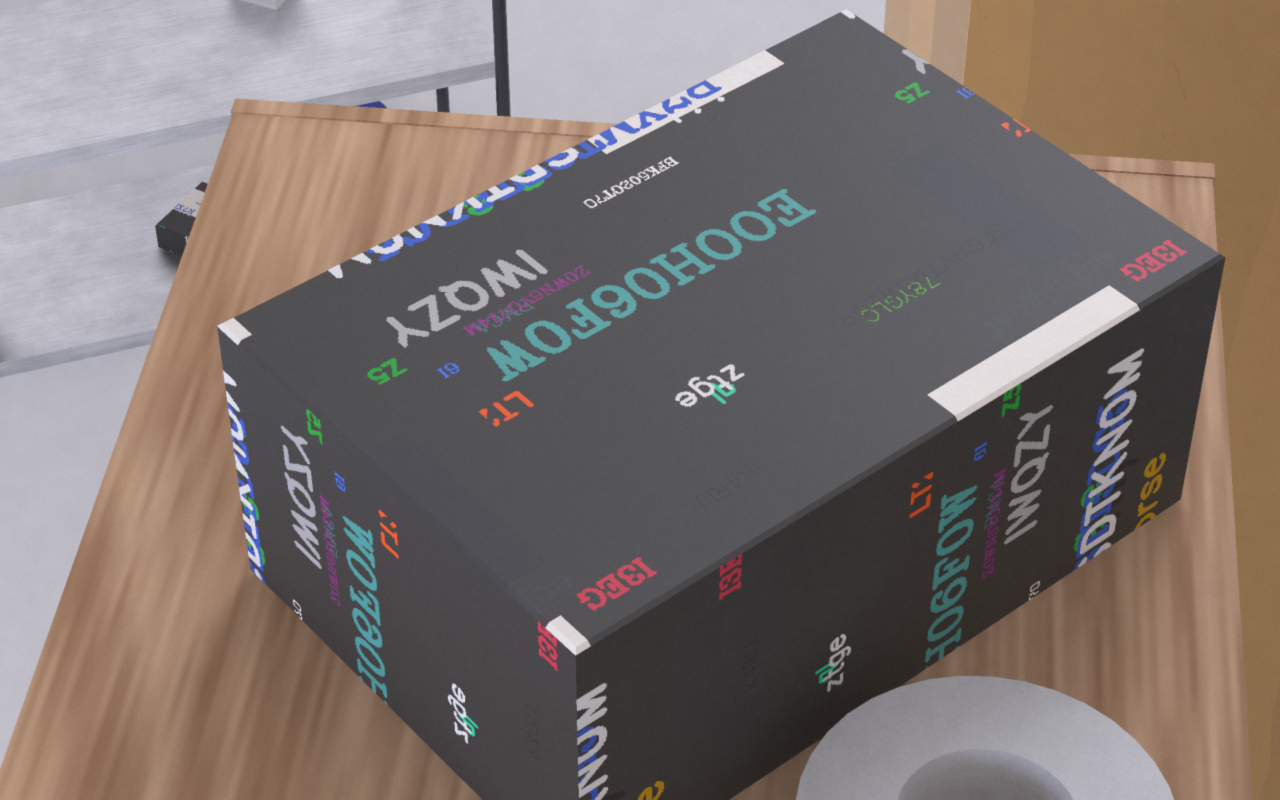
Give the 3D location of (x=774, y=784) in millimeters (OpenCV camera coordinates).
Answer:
(25, 70, 514)

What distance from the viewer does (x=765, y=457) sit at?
483 mm

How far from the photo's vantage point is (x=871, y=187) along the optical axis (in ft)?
1.764

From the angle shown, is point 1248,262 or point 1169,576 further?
point 1248,262

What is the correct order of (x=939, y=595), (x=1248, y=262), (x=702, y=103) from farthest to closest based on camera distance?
(x=1248, y=262)
(x=702, y=103)
(x=939, y=595)

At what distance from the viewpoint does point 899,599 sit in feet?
1.680

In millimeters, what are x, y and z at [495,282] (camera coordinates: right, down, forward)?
(-27, -22, 517)

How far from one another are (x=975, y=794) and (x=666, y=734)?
2.40 inches

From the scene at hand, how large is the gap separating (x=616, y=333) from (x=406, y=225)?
0.450ft

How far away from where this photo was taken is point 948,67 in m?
1.363

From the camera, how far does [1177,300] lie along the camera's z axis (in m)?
0.520

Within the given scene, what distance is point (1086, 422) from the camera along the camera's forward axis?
523 mm

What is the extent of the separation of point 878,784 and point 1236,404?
0.936 metres

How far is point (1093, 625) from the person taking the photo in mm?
543

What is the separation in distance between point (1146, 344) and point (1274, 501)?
941mm

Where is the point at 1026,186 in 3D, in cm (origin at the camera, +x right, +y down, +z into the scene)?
(7.4, -4.1, 53.8)

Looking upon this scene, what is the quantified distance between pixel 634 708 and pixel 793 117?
139mm

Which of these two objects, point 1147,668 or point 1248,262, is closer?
point 1147,668

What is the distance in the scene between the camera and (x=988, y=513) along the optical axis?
51.7 cm

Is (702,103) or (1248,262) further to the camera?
(1248,262)

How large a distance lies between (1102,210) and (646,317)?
0.301 feet

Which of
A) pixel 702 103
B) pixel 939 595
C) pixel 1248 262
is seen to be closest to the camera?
pixel 939 595

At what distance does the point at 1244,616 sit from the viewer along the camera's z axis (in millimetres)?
1492
